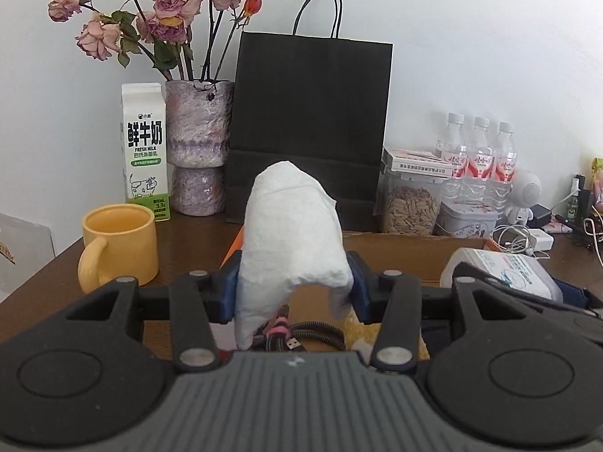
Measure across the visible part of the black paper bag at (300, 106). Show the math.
True size: about 24.7 cm
Endpoints: (233, 100), (385, 114)
Size in the image = sqrt((385 - 233)^2 + (114 - 100)^2) = 153 px
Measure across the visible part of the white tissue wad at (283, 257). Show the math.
True size: about 3.8 cm
Endpoints: (242, 253), (348, 265)
Size in the image = sqrt((348 - 242)^2 + (265 - 253)^2) = 107 px
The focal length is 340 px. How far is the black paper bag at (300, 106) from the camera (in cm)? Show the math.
Depth = focal length * true size / size in the image = 340 * 24.7 / 153 = 54.9 cm
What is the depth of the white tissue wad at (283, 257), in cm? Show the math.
Depth = focal length * true size / size in the image = 340 * 3.8 / 107 = 12.1 cm
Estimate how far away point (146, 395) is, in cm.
4.4
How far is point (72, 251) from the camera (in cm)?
40.4
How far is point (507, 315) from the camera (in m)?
0.075
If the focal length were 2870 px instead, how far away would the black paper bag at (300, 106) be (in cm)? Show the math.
Depth = focal length * true size / size in the image = 2870 * 24.7 / 153 = 463.3 cm
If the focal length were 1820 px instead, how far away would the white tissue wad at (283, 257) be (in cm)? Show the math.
Depth = focal length * true size / size in the image = 1820 * 3.8 / 107 = 64.6 cm
